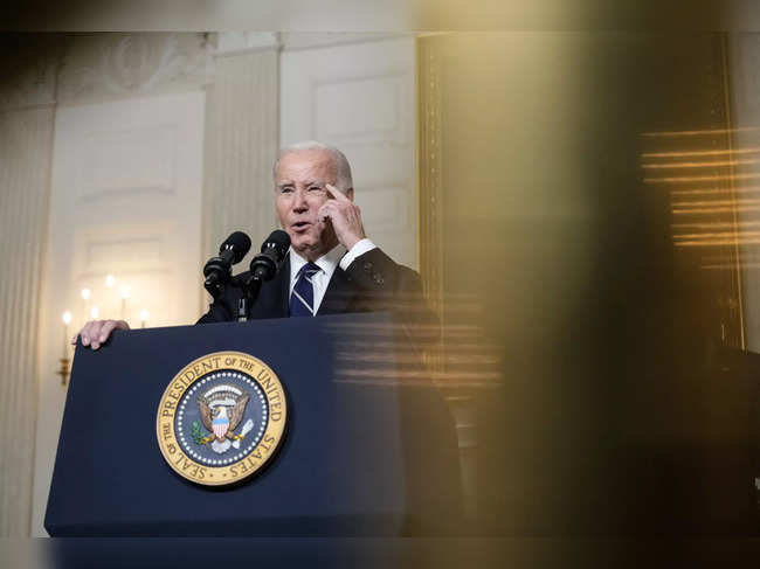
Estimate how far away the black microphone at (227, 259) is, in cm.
480.5
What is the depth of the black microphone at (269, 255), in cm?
477.1
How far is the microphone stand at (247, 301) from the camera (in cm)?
469.1
